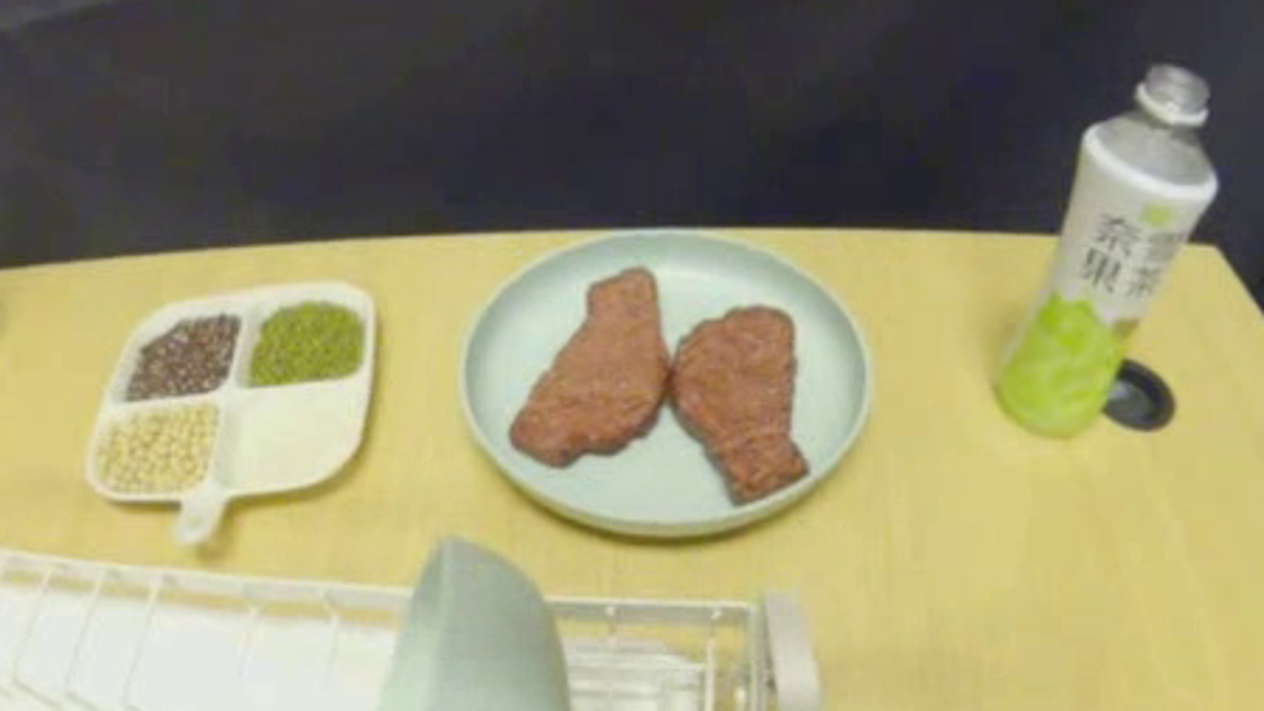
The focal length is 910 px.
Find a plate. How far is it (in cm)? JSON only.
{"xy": [641, 493], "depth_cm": 41.1}
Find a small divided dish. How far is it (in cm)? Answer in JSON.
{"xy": [228, 436], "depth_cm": 45.2}
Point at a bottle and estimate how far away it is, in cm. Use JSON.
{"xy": [1141, 170], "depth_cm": 28.6}
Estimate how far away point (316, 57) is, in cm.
54.3
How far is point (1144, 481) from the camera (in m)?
0.384
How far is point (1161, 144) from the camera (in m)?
0.277
